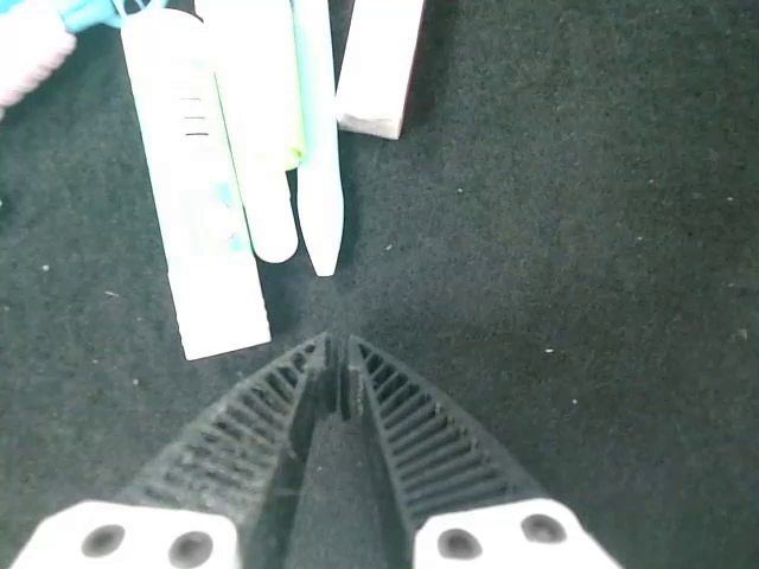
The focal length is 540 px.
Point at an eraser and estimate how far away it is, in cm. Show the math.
Location: (377, 62)
Opposite edges: (344, 58), (410, 70)
Size in the image = sqrt((410 - 344)**2 + (70 - 58)**2) = 67 px
Physical size ~ 1.7 cm
Depth = focal length * physical size / size in the image = 540 * 1.7 / 67 = 13.7 cm
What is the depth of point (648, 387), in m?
0.138
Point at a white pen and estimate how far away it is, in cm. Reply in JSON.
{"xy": [320, 186], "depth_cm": 13.6}
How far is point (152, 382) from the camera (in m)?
0.139
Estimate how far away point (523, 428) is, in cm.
13.9
